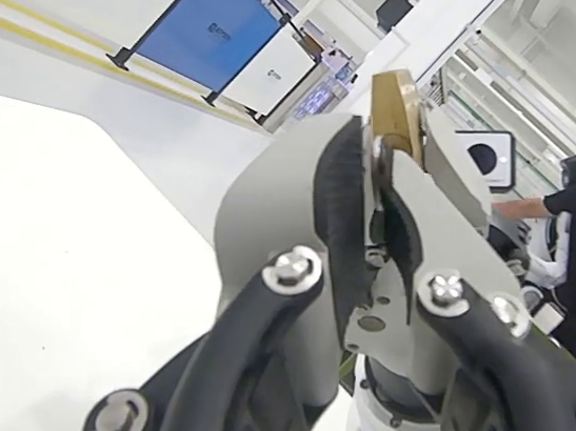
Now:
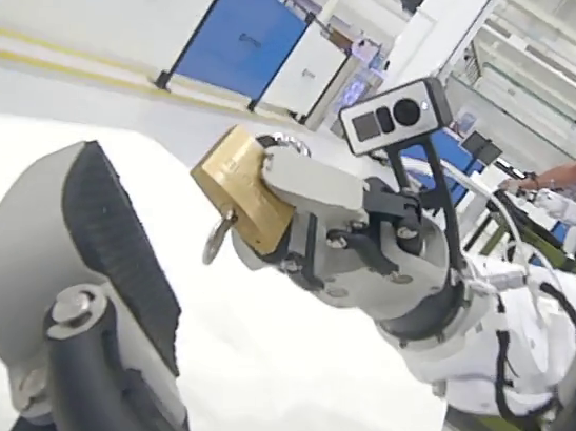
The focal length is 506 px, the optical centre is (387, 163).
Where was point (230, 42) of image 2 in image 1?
[198, 30]
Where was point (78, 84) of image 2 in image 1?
[29, 48]
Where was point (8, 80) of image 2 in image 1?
out of view
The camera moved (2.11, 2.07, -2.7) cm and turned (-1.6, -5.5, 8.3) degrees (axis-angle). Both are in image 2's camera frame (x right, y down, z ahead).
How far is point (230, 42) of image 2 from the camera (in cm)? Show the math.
Match in image 1: (198, 30)
Lens distortion: small
Corrected for the turn = (198, 30) rotated by (1.6, 5.5, -8.3) degrees = (233, 44)
Shift in x = 233 − 230 = 3 px, too small to triangulate
Depth by eye ≈ 389.9 cm
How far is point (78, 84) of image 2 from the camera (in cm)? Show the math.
Match in image 1: (29, 48)
Lens distortion: too large to triangulate
Depth by eye ≈ 255.1 cm
